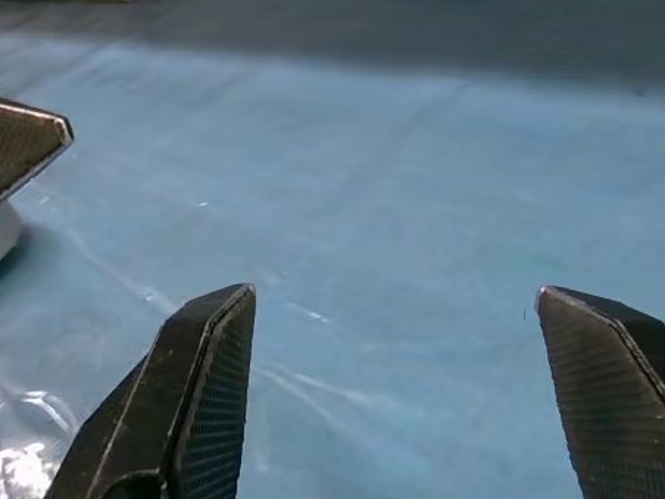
1. Estimate the camera's range to the surface at (567, 395).
9.2 cm.
2. The surface at (99, 283) or the surface at (367, 289), which one's closer?
The surface at (367, 289).
3. What's the distance between the surface at (567, 395) and the surface at (434, 367)?
12.6 cm.
4. Estimate how far the surface at (294, 289) lies from the surface at (636, 461) in the physical scene.
20.4 cm.
5. How far is the surface at (636, 461) from me, looking through this camera?
7.0 cm.
6. Determine whether the surface at (294, 289) is positioned at a distance of less than 40 cm from the camera.
Yep.
7. How much extra distance from the camera does the surface at (13, 231) have compared with the surface at (434, 367)?
11.2 cm.
